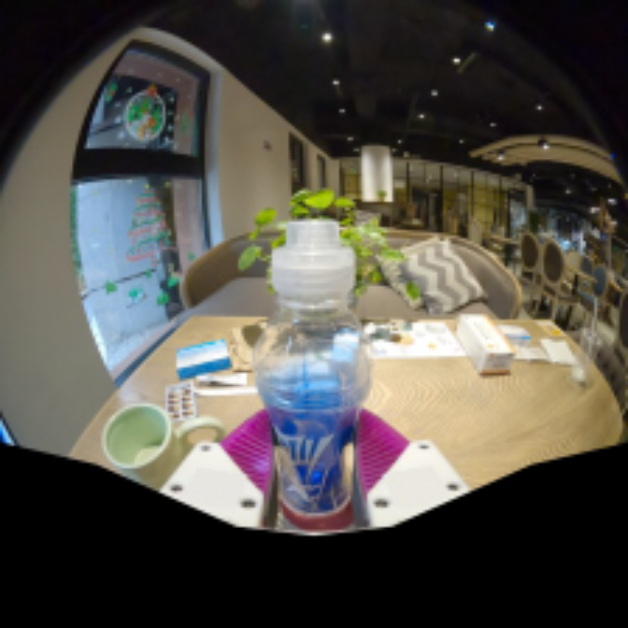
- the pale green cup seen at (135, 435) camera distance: 21.9 cm
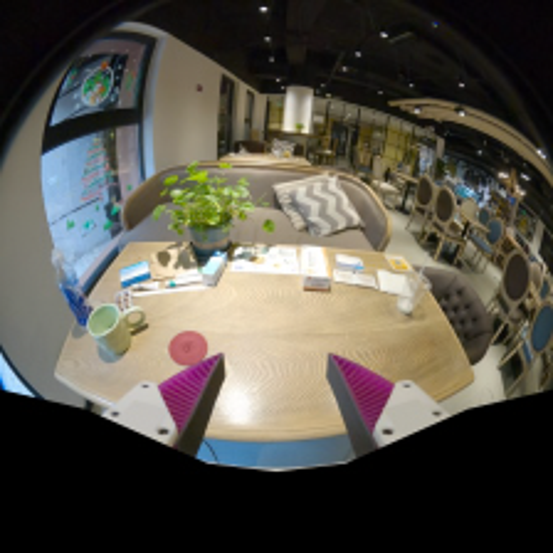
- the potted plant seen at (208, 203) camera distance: 55.6 cm
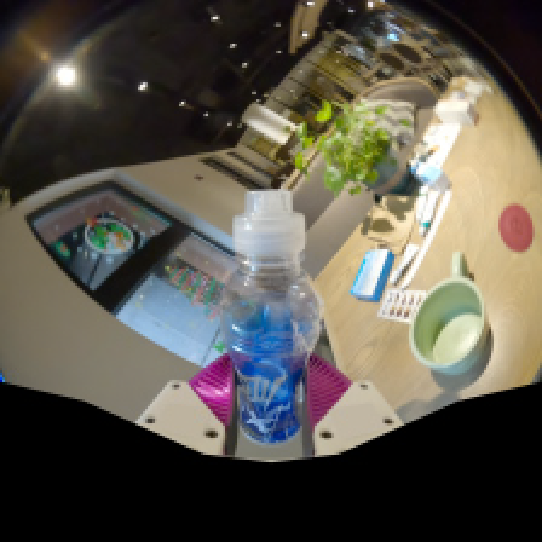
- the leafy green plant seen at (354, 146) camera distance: 36.2 cm
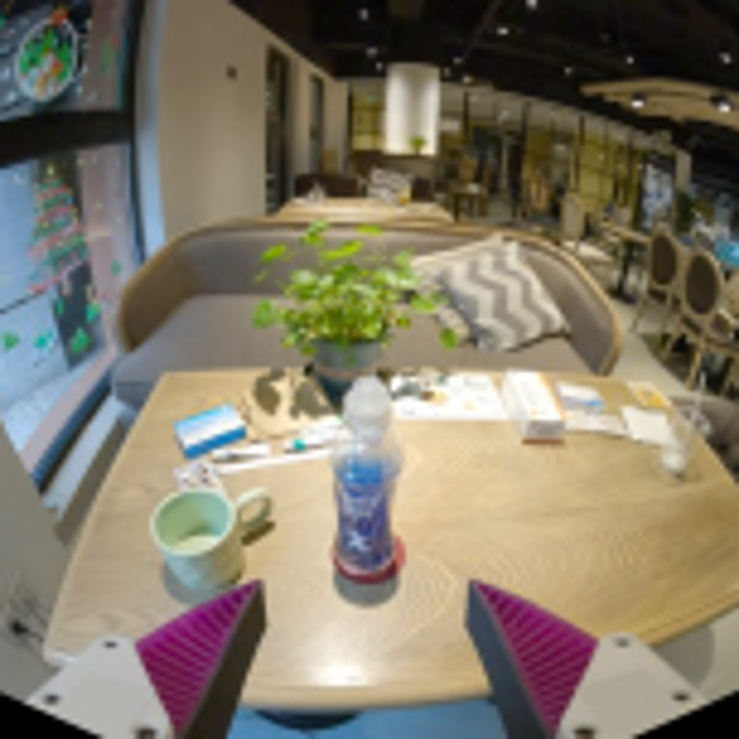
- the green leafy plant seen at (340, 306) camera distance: 65.6 cm
